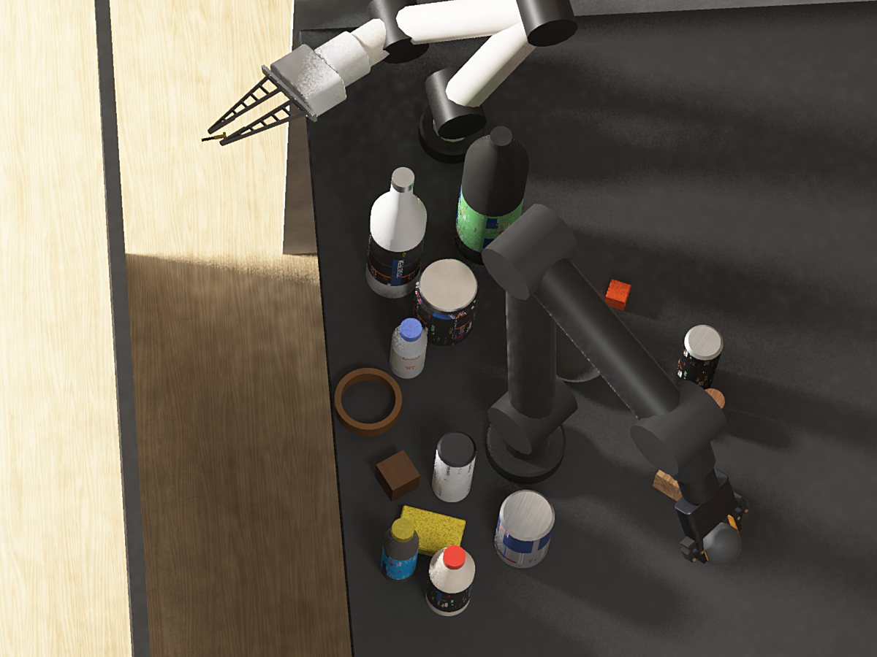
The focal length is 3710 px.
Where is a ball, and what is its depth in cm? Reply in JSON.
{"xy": [722, 544], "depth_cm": 479.9}
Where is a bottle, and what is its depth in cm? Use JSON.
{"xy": [449, 581], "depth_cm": 491.7}
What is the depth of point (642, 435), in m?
4.653
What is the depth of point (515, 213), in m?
5.123
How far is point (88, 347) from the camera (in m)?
5.973
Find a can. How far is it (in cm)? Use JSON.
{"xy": [524, 528], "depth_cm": 495.9}
